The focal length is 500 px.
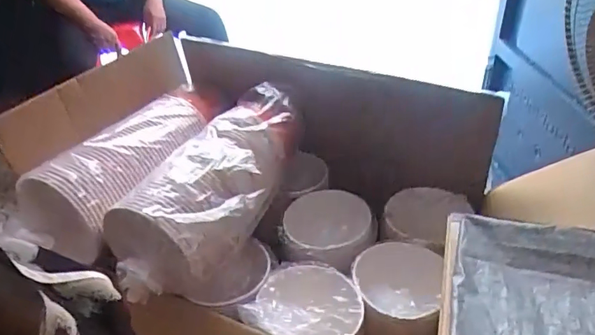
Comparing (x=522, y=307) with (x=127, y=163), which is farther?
(x=127, y=163)

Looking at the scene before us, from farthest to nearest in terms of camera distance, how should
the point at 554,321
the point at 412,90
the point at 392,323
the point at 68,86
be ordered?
the point at 412,90, the point at 68,86, the point at 392,323, the point at 554,321

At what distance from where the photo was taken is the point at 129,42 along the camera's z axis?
5.016 feet

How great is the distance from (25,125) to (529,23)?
6.865 ft

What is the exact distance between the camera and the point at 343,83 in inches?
37.67

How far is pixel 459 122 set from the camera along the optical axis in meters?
1.016

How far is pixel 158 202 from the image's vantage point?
0.697 meters

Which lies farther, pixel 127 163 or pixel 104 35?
pixel 104 35

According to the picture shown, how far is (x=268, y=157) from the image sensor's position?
82.7 centimetres

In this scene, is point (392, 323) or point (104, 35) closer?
point (392, 323)

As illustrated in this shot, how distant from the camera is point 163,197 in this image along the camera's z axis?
705mm

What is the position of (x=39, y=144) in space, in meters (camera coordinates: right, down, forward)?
(-0.442, -0.040, 0.850)

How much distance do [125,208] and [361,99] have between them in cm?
51.7

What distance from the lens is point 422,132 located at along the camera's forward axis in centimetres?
107.6

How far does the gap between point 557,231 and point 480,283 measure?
114 millimetres

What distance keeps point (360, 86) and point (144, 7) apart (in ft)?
2.703

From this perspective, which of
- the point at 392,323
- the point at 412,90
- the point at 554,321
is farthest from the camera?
the point at 412,90

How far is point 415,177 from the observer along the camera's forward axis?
1.241 m

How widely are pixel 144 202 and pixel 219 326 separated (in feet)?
0.693

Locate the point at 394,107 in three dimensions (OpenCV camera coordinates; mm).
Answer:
(197, -121, 1006)

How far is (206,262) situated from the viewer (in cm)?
74.4

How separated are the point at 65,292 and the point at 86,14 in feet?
4.130

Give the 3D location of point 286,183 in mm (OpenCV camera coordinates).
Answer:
(-22, 32, 973)
